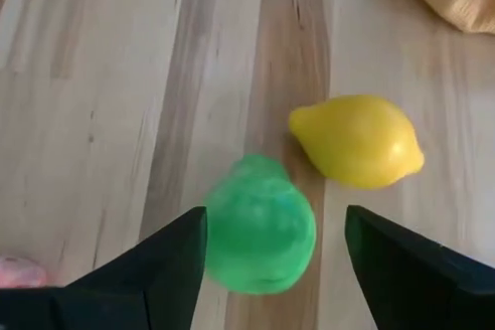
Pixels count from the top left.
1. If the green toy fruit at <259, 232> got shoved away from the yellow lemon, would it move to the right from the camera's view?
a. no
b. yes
a.
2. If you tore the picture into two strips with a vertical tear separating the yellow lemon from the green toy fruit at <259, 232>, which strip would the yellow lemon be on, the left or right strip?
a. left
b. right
b.
